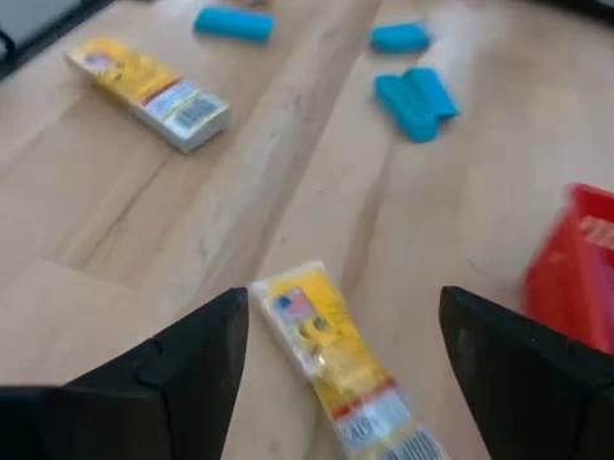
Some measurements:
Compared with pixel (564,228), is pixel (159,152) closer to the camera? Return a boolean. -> false
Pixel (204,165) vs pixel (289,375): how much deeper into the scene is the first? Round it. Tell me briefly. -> Pixel (204,165) is farther by 0.06m.
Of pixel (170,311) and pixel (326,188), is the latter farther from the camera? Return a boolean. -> true
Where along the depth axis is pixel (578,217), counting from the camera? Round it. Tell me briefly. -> 0.18m or so.
